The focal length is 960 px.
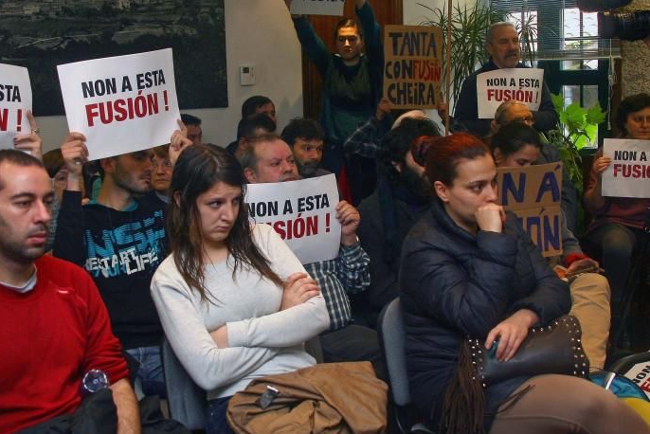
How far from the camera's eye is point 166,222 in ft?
9.55

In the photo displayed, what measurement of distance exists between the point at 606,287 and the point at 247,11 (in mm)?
4301

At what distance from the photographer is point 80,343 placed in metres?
2.52

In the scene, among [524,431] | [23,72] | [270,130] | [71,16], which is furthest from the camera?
[71,16]

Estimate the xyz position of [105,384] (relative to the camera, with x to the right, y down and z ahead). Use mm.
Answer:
(-576, 439, 2530)

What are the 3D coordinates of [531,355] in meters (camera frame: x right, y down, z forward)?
(0.59, 0.40, 2.76)

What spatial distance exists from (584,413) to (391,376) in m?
0.59

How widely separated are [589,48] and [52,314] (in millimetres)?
5783

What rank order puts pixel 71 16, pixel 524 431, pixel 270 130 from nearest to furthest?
1. pixel 524 431
2. pixel 270 130
3. pixel 71 16

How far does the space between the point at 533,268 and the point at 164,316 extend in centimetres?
117

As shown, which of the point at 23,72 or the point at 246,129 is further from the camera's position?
the point at 246,129

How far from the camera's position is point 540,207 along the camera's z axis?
392 cm

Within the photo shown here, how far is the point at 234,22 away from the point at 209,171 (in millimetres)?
4655

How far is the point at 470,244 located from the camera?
9.63 feet

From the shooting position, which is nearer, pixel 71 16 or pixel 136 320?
pixel 136 320

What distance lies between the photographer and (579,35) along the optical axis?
7.41m

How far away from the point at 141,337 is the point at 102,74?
0.94m

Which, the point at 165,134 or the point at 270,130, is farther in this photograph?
the point at 270,130

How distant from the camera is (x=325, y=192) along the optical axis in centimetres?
351

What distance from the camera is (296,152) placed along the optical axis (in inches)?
177

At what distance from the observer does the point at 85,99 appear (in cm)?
332

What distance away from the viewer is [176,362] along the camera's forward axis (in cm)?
274

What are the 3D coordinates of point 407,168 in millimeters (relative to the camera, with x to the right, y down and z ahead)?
(337, -199, 3906)
